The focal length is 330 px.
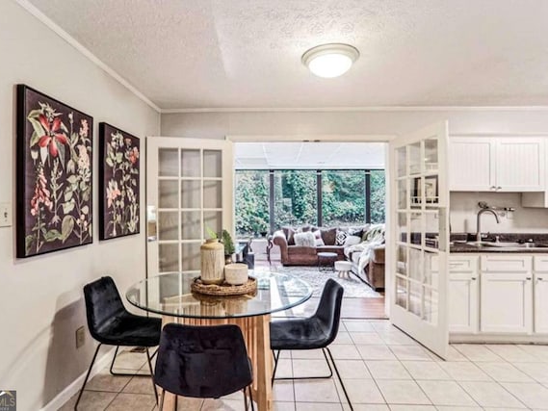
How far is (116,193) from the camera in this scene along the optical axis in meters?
2.59

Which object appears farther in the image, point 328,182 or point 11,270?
point 328,182

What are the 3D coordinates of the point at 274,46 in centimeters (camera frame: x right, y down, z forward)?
(0, -104, 214)

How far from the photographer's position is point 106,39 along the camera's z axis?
2.06 meters

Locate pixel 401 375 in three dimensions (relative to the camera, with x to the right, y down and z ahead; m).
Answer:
(0.94, 1.27, 2.47)

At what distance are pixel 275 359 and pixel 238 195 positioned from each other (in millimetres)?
6465

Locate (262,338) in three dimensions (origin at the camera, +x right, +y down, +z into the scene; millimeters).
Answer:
(-68, 759, 1864)

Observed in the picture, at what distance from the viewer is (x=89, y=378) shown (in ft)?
7.45

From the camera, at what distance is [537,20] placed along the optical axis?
191 centimetres

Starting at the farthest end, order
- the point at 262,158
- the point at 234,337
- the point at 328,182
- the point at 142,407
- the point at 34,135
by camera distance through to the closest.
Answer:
1. the point at 328,182
2. the point at 262,158
3. the point at 142,407
4. the point at 34,135
5. the point at 234,337

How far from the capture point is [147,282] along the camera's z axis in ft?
7.53

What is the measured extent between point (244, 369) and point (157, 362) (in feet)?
1.28

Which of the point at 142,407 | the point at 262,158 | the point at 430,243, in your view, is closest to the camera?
the point at 142,407

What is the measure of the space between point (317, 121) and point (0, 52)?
107 inches

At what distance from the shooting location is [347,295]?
4.66 meters

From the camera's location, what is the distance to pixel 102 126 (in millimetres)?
2383

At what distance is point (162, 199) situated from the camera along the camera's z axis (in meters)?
3.37

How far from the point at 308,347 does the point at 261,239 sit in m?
6.41

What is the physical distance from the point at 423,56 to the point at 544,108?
2100 mm

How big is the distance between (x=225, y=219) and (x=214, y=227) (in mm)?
168

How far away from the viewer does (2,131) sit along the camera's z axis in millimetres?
1527

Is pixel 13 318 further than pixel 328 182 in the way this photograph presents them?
No

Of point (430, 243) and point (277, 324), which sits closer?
point (277, 324)
